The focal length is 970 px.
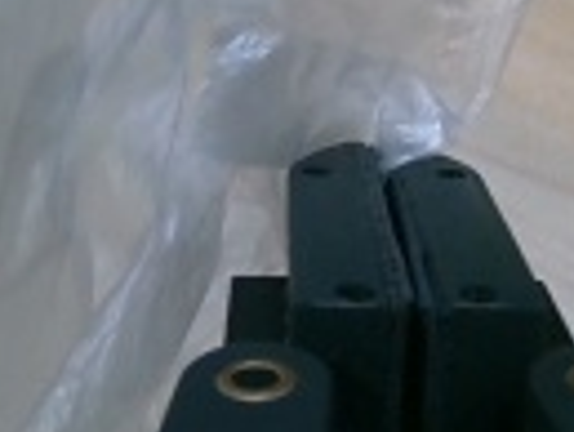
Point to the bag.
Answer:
(331, 6)

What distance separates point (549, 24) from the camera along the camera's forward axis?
0.797ft

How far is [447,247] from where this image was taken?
0.089 meters

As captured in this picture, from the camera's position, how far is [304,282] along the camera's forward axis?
8.3 cm

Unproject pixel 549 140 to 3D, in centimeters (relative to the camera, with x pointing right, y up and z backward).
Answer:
(6.2, 1.8, -22.6)

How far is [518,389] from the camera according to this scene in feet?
0.261

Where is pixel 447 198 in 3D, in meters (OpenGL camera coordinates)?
(0.016, 0.002, -0.099)

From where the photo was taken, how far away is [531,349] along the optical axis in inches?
3.12

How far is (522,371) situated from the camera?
7.9 cm

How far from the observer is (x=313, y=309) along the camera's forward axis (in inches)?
3.15

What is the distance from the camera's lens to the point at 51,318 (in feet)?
0.626
